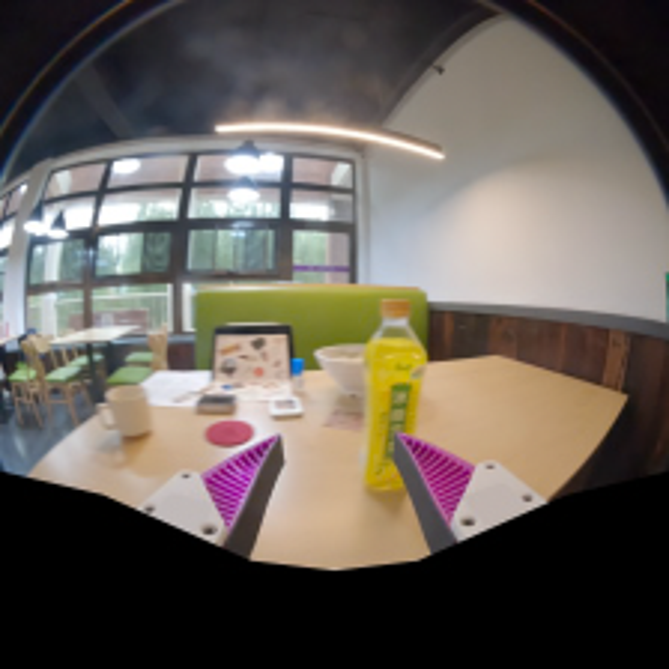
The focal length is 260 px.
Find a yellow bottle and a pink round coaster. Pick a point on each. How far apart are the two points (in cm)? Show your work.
Yellow bottle: at (395, 359), depth ≈ 23.9 cm
Pink round coaster: at (225, 434), depth ≈ 39.9 cm
Gap across the image ≈ 28.9 cm
Depth gap = 39.9 - 23.9 = 16.0 cm
Total distance = √(gap across the image² + depth gap²) = √(28.9² + 16.0²) = 33.0 cm
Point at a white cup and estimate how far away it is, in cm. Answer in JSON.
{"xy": [129, 407], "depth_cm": 32.0}
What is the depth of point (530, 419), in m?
0.399
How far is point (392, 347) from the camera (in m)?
0.244
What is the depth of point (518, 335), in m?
0.877
